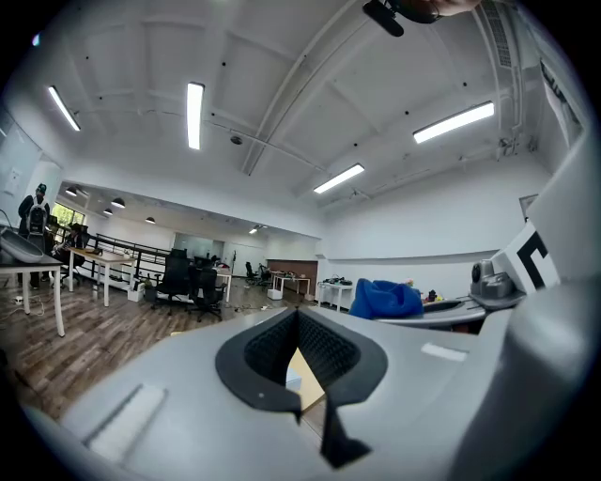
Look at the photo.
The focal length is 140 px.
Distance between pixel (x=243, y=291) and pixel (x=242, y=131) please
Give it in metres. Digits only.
4.85

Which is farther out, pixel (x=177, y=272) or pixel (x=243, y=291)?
pixel (x=243, y=291)

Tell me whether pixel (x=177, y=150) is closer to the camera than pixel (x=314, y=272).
Yep.

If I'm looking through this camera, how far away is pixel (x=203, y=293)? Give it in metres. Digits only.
1.98

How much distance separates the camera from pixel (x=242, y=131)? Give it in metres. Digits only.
2.38

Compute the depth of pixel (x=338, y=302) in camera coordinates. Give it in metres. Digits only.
3.24

